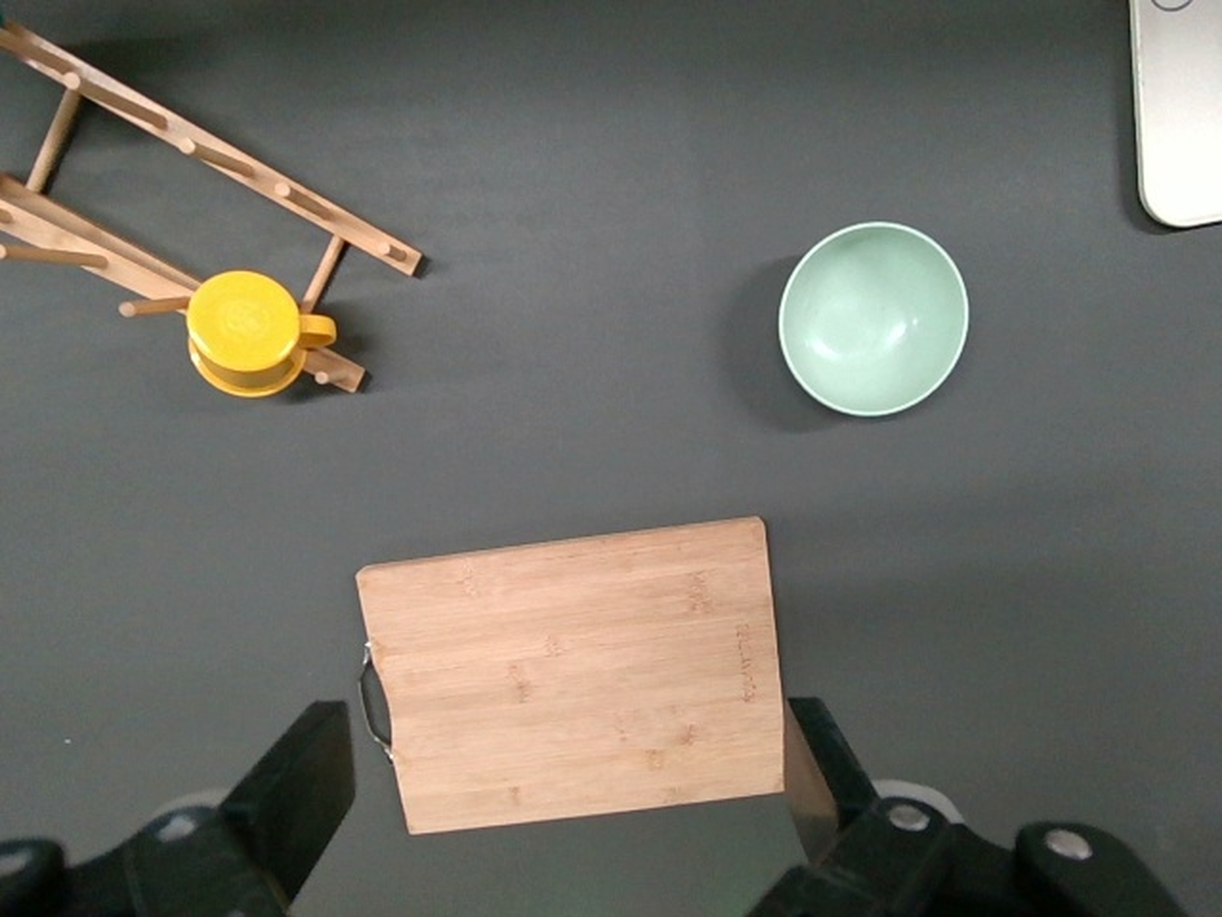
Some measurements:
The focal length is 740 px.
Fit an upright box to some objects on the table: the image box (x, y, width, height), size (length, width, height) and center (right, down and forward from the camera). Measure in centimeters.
- light green bowl: [779, 222, 189, 194], [13.4, 12.6, 4.5], [19.2, -10.3, 55.5] cm

